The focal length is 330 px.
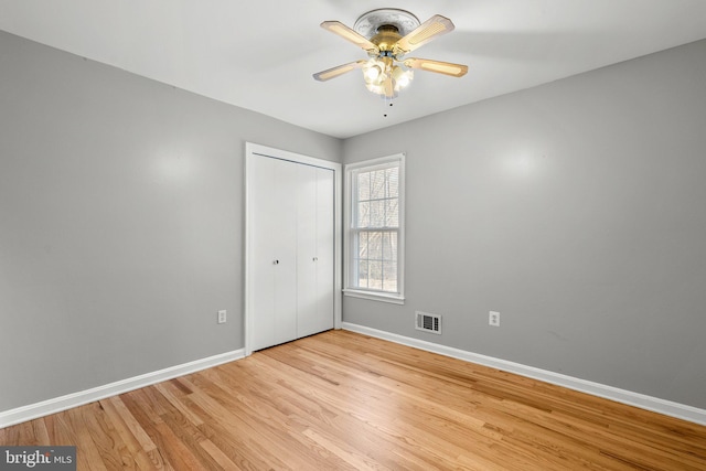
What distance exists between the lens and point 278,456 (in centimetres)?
180

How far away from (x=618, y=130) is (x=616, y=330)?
146 cm

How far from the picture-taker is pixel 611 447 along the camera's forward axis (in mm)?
1873

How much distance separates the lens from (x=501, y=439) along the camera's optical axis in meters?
1.95

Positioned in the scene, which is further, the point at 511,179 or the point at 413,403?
the point at 511,179

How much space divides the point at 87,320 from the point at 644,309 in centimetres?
394

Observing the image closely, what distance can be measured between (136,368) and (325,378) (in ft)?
4.87

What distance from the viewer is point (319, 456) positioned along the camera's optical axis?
1803 mm

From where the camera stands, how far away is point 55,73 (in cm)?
223

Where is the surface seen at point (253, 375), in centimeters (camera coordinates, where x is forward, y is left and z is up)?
(283, 85, -120)

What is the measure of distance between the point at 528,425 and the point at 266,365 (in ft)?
7.00

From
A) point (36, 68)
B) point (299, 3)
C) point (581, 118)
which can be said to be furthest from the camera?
point (581, 118)

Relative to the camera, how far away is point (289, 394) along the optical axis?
250 centimetres

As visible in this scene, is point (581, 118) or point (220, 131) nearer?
point (581, 118)

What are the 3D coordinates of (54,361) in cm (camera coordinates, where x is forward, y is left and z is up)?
(222, 200, -84)

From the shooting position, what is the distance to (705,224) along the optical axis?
2.12 m

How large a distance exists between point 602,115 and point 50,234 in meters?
4.01

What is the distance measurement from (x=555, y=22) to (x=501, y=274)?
1.90 metres

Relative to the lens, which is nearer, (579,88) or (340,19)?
(340,19)

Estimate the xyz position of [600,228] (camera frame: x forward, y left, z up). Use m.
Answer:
(2.48, -1.86, 0.05)

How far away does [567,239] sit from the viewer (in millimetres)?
2627

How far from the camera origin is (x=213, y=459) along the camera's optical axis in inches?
69.9

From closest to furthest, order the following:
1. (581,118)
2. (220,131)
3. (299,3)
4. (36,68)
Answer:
(299,3)
(36,68)
(581,118)
(220,131)
